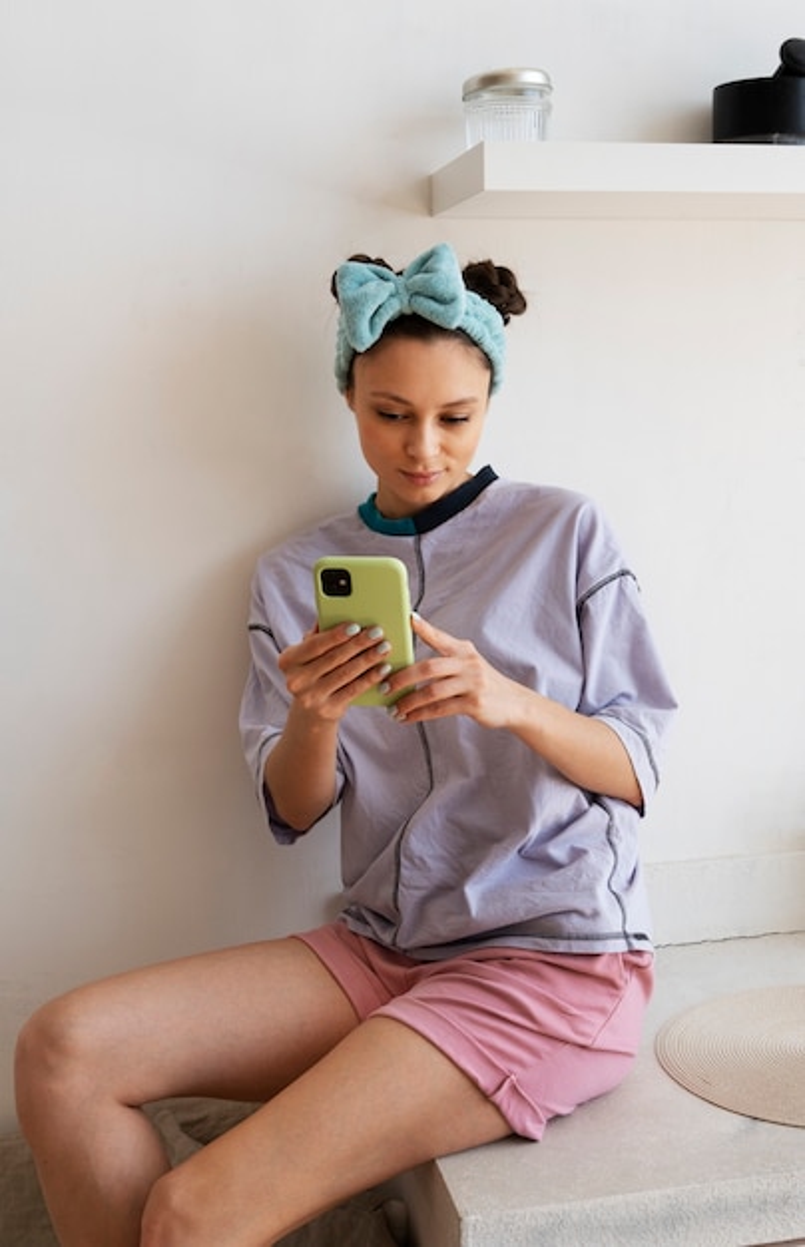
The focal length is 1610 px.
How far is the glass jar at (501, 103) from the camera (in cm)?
155.8
